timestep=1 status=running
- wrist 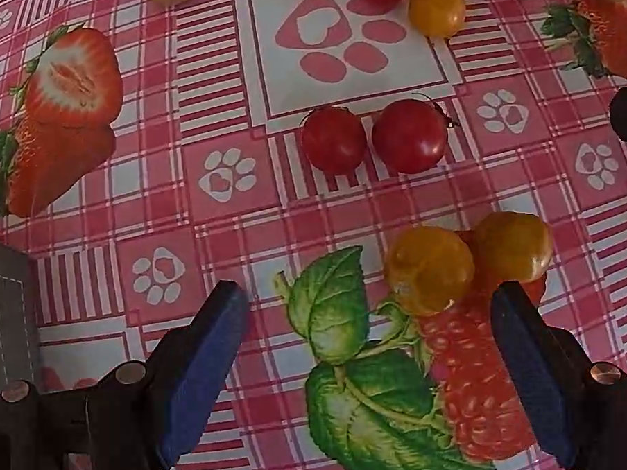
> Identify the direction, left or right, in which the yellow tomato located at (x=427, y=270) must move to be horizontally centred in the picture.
Left.
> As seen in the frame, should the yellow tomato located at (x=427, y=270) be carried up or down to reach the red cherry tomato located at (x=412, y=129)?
Up.
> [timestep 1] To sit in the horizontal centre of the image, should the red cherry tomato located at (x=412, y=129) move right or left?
Left.
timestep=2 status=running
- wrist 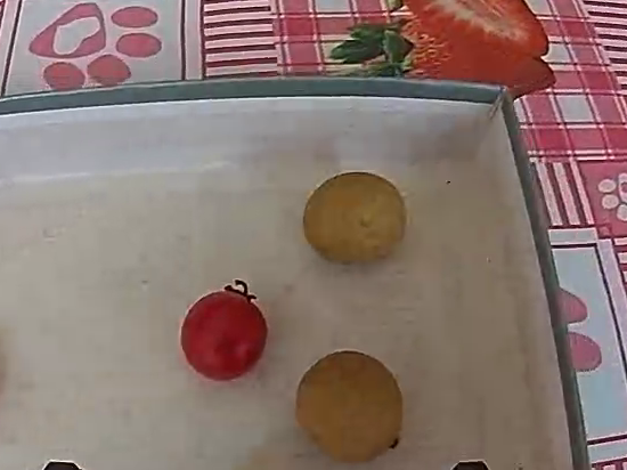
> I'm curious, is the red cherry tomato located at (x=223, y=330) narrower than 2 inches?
Yes.
